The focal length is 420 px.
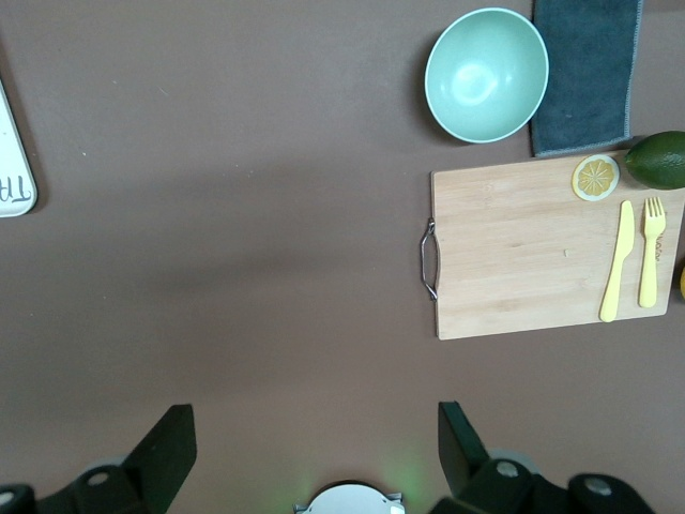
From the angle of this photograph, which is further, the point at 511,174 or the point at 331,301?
the point at 331,301

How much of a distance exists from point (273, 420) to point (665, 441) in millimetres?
637

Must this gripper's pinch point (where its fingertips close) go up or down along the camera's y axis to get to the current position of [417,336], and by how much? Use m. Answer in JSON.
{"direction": "down", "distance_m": 0.052}

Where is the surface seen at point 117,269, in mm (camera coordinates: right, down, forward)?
(-303, 14, 547)

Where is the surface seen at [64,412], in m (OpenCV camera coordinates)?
(-0.422, 0.232, 0.618)

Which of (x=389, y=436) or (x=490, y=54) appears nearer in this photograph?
(x=490, y=54)

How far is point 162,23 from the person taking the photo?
45.6 centimetres

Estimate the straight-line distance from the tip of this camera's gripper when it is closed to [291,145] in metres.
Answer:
0.40

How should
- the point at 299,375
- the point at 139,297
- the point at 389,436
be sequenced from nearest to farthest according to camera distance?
the point at 139,297 < the point at 299,375 < the point at 389,436

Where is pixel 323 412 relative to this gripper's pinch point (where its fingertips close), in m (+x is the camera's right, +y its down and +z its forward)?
(-0.022, 0.176, 0.468)

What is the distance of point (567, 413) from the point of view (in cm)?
64.7

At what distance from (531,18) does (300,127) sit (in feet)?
0.96

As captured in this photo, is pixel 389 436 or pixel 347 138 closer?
pixel 347 138

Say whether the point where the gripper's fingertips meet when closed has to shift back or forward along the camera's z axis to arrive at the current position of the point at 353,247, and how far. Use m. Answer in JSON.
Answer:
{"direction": "forward", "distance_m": 0.385}

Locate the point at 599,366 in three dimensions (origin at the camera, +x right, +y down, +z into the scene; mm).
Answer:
(386, 163, 621)

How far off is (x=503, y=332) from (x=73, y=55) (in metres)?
0.64

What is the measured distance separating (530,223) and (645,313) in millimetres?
231

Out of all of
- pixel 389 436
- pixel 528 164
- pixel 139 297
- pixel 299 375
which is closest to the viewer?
pixel 528 164

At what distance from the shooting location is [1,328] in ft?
1.87

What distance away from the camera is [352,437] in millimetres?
649

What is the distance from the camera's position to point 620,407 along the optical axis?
0.65m

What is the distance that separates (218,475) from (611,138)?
0.75m

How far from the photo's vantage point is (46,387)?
602 mm

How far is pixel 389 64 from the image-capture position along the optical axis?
47.8 centimetres

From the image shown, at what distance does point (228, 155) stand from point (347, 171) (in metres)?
0.15

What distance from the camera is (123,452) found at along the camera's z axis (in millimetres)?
646

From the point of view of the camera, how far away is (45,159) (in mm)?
498
